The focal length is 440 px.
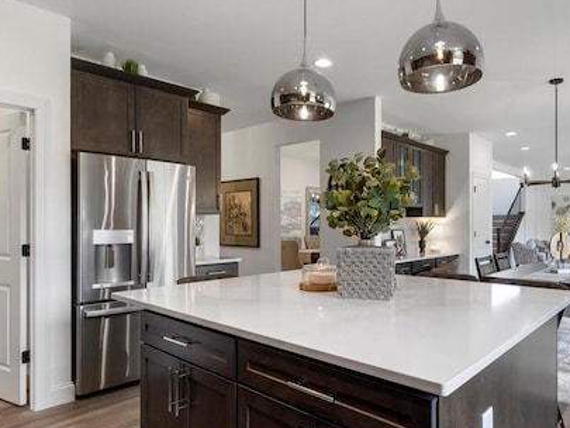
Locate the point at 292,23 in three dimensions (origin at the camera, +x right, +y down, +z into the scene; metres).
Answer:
(0.07, -1.31, 3.05)

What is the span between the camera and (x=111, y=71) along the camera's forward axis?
3.51 meters

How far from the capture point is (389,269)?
6.09 feet

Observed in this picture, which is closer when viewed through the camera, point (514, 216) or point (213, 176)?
point (213, 176)

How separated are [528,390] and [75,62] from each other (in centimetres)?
346

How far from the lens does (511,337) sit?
1189 mm

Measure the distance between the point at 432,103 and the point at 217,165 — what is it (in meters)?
2.47

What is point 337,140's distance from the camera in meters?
5.01

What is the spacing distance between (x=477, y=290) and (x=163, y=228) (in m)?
2.50

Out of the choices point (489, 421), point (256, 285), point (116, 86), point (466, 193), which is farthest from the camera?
point (466, 193)

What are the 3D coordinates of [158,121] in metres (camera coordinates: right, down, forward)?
(-1.01, -0.75, 3.79)

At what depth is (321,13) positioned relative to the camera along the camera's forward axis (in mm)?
2874

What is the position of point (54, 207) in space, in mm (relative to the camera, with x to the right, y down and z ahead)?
(-1542, -38, 3248)

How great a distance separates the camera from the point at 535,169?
9.81 meters

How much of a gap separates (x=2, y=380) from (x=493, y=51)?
439 centimetres

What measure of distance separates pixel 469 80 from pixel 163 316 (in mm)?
1689

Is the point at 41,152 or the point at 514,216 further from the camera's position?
the point at 514,216

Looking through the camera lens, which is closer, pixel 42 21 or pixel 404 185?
pixel 404 185

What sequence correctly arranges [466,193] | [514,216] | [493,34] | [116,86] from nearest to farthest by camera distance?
[493,34], [116,86], [466,193], [514,216]

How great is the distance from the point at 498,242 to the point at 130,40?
923cm

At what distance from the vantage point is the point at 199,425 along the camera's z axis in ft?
5.54

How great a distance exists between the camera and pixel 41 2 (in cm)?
305

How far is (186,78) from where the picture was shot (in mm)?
4325
